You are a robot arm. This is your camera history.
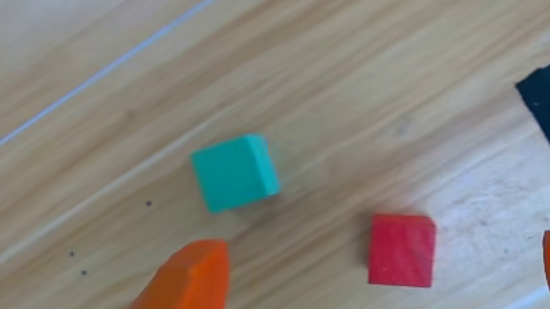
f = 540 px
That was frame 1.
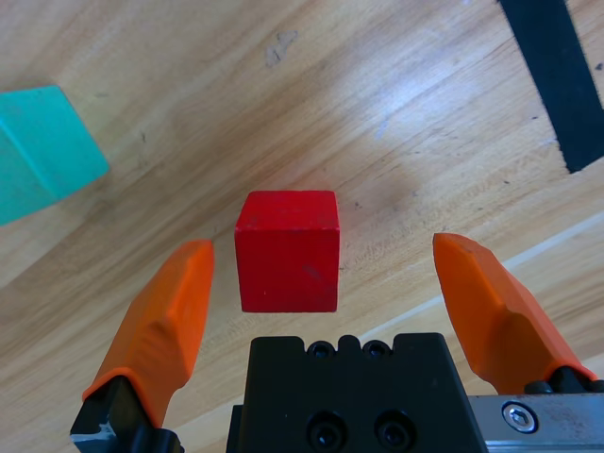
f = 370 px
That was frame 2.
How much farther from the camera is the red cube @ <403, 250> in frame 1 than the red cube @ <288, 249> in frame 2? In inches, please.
7.4 inches

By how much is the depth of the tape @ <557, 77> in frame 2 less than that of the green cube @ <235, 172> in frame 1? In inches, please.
7.0 inches

